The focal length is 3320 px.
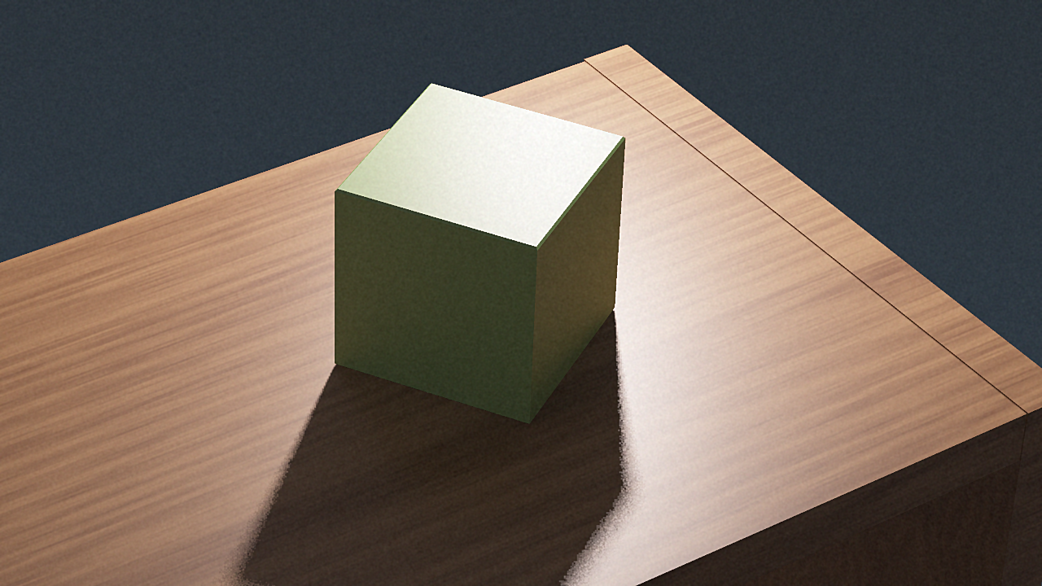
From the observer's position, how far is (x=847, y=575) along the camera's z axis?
3.195ft

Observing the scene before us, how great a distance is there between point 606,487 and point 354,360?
0.080m

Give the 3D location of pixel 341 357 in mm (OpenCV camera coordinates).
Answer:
(-47, 17, 878)

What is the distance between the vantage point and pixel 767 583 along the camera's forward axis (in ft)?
3.325

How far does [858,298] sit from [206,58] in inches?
85.93

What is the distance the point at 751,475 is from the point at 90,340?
0.593 feet

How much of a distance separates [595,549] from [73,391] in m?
0.147

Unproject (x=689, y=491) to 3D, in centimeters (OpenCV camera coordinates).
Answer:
(4.3, 5.1, 84.4)

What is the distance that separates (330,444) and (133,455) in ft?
0.165

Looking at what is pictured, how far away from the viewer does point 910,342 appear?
2.945 ft

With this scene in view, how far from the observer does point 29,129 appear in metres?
2.947

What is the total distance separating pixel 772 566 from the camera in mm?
844

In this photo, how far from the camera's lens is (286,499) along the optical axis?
83.6cm

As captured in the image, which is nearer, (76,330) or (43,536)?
(43,536)

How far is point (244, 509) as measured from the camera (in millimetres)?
832

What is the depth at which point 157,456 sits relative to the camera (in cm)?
84.8

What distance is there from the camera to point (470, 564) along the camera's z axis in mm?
818

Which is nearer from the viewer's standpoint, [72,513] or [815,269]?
[72,513]

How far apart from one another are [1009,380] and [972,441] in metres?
0.027

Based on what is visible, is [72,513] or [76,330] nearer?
[72,513]

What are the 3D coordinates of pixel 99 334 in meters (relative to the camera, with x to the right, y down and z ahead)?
(-0.113, 0.011, 0.888)
